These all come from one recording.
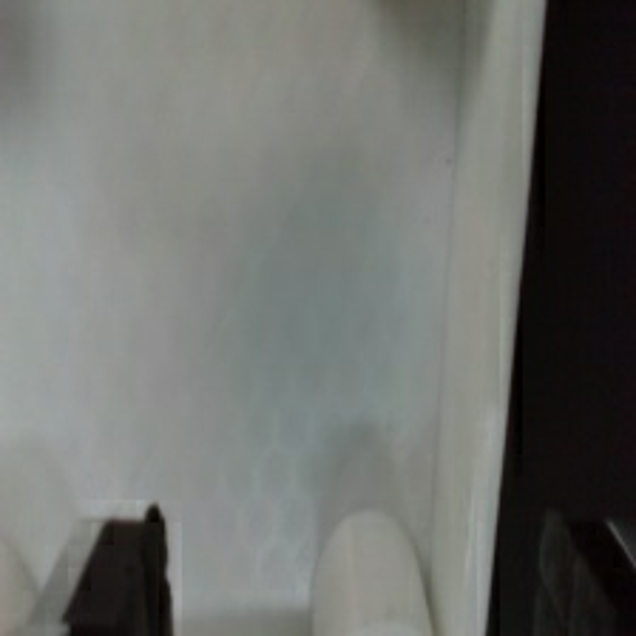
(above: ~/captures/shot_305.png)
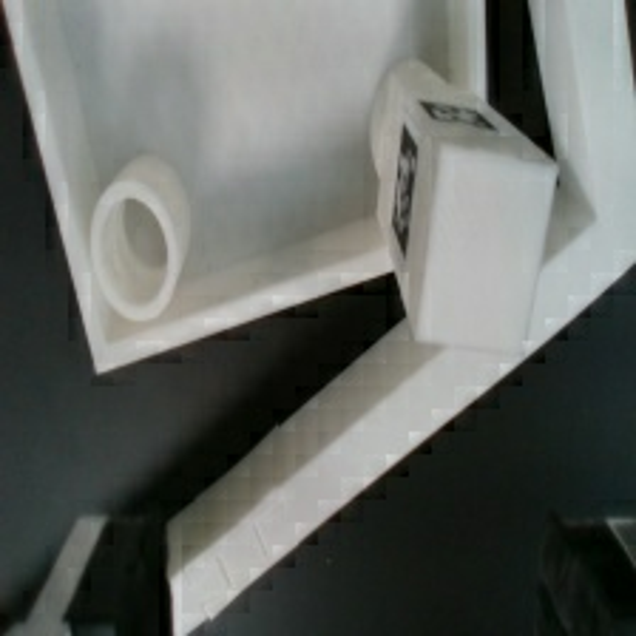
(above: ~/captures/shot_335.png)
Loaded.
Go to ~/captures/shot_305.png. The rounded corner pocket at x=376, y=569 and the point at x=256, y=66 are 8.1 centimeters apart.
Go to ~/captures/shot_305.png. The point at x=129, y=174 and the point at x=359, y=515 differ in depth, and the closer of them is the point at x=129, y=174.
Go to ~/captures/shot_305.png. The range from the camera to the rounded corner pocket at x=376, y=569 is 12.2 centimeters.
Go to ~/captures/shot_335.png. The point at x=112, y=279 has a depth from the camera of 17.9 centimeters.
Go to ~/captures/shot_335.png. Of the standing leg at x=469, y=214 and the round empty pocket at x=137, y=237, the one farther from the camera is the round empty pocket.
